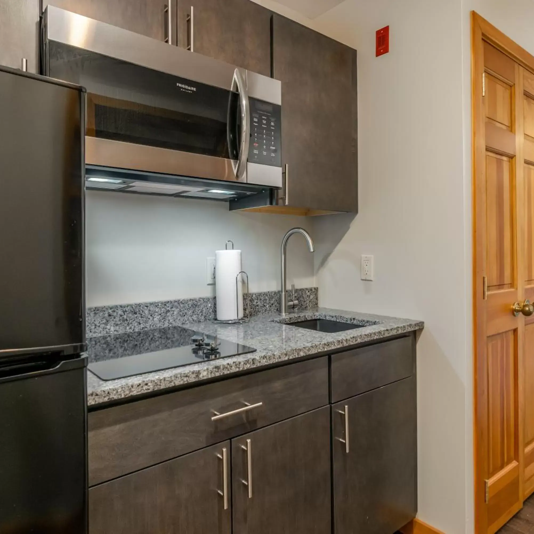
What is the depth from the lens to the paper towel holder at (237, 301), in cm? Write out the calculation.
Edges: (239, 270), (238, 323)
True size across the view ≈ 22.3 cm
Size in pixels = √((239 - 238)² + (323 - 270)²) = 53 px
Focal length ≈ 440 px
Depth = focal length · true size / size in pixels = 440 · 22.3 / 53 = 185.1 cm
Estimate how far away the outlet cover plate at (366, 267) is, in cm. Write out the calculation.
Edges: (367, 254), (367, 280)
True size across the view ≈ 12.3 cm
Size in pixels = 280 - 254 = 26 px
Depth = focal length · true size / size in pixels = 440 · 12.3 / 26 = 208.2 cm
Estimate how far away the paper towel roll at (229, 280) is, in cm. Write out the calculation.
Edges: (227, 249), (230, 321)
True size across the view ≈ 30.7 cm
Size in pixels = √((230 - 227)² + (321 - 249)²) = 72 px
Depth = focal length · true size / size in pixels = 440 · 30.7 / 72 = 187.6 cm
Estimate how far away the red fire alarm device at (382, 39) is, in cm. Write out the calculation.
Edges: (382, 27), (382, 55)
True size across the view ≈ 12.4 cm
Size in pixels = 55 - 27 = 28 px
Depth = focal length · true size / size in pixels = 440 · 12.4 / 28 = 194.9 cm
